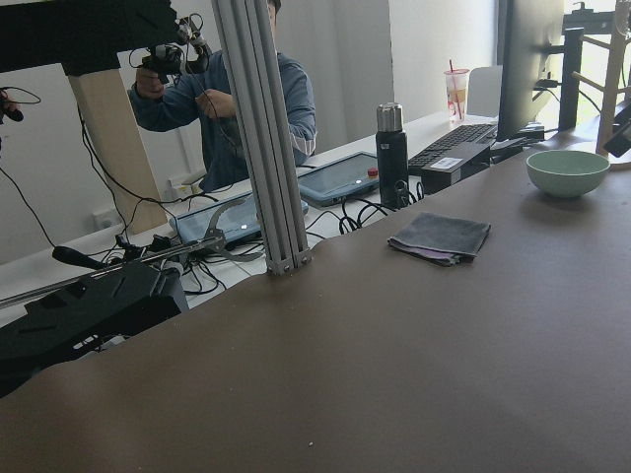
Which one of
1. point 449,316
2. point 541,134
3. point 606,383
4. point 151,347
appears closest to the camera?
point 606,383

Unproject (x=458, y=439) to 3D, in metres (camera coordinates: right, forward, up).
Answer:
(0.132, 0.421, -0.186)

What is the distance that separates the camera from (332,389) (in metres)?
0.51

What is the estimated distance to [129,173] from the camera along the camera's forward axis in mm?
1131

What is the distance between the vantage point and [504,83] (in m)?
1.07

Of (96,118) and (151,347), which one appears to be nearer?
(151,347)

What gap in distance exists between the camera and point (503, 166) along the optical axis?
1.04 metres

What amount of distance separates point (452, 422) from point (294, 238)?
14.58 inches

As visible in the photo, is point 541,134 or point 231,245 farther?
point 541,134

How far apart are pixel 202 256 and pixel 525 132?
940 millimetres

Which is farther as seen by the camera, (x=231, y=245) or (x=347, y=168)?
(x=347, y=168)

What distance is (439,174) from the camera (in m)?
1.12

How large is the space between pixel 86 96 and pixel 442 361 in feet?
3.15

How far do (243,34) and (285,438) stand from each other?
0.47m

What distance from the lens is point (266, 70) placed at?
1.957 ft

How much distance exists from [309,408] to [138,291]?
15.80 inches

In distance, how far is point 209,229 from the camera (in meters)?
1.04

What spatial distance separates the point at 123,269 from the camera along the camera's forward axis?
0.85 metres

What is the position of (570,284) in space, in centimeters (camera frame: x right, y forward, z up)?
(33.8, 60.7, -6.1)

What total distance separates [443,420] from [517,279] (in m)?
0.28

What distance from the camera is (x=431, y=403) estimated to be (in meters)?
0.47

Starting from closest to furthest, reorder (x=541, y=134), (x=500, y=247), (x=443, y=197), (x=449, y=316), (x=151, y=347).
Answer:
(x=449, y=316), (x=151, y=347), (x=500, y=247), (x=443, y=197), (x=541, y=134)

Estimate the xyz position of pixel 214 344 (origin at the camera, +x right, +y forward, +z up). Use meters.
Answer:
(-0.136, 0.618, -0.143)
